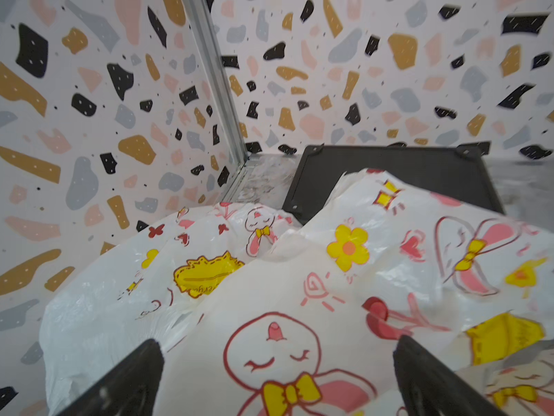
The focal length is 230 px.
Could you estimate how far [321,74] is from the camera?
457 mm

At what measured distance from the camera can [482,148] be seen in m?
0.45

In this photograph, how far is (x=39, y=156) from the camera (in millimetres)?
264

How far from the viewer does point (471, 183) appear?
1.111 ft

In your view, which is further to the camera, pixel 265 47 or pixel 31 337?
pixel 265 47

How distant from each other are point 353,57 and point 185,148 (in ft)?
1.17

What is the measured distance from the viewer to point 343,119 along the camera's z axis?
19.56 inches

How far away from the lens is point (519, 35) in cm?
34.9

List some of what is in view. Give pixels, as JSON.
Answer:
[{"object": "bags", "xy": [308, 288]}]

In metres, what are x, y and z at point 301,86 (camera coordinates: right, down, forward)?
(0.050, -0.231, 0.483)

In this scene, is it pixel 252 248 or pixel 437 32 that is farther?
pixel 437 32

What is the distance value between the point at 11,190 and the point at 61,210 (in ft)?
0.16

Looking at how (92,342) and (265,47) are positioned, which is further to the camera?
(265,47)

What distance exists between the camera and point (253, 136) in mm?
593

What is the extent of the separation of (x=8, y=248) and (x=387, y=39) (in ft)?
1.89

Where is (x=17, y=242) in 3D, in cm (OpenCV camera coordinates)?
(-27.9, 3.5, 25.1)

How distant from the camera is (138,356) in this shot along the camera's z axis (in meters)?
0.08

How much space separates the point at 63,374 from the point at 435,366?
1.123ft
